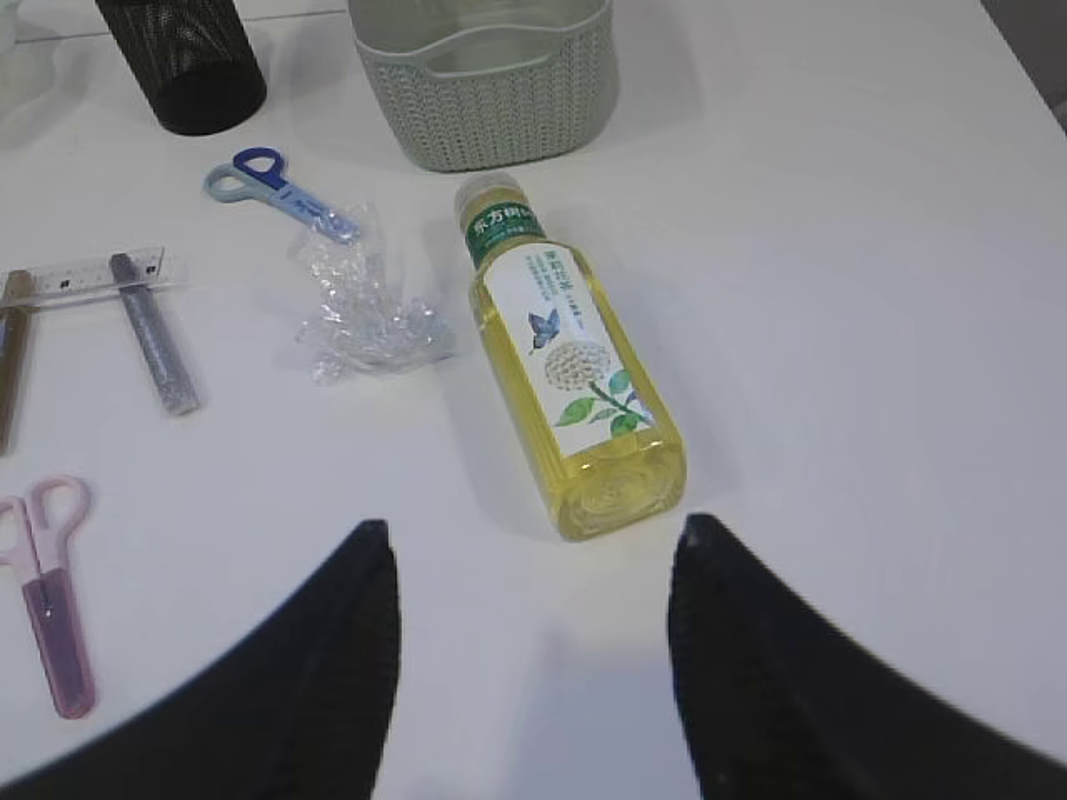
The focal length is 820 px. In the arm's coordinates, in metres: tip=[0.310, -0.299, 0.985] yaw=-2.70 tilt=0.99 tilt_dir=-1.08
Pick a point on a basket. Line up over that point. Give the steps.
Basket: at (482, 82)
Spot straight below the gripper: (567, 756)
Gap right in the image ≈ -0.032 m
Gap up in the image ≈ 0.336 m
Image right, in the arm's axes = (cos(yaw), sin(yaw)) = (cos(-2.70), sin(-2.70)) = (-0.904, -0.427)
Image up, in the arm's axes = (-sin(yaw), cos(yaw)) = (0.427, -0.904)
Move = gap right × image right + gap up × image up = -0.032 × (-0.904, -0.427) + 0.336 × (0.427, -0.904) = (0.172, -0.290) m
Target = tip + move = (0.310, -0.299) + (0.172, -0.290) = (0.482, -0.589) m
Distance to move = √(0.172² + (-0.290)²) = 0.337 m
Already lined up (within 0.02 m)? 0.337 ≥ 0.02, so no
